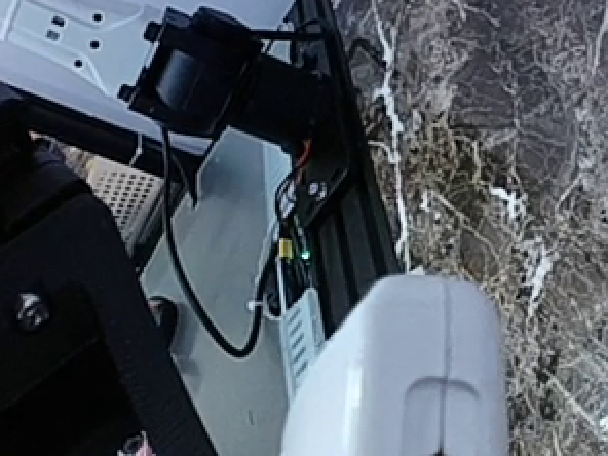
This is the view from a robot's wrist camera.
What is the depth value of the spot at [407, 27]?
0.467 m.
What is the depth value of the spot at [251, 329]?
0.525 m.
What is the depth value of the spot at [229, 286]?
0.622 m.
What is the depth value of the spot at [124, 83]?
0.464 m.
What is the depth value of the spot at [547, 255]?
0.289 m.
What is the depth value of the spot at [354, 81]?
0.520 m.
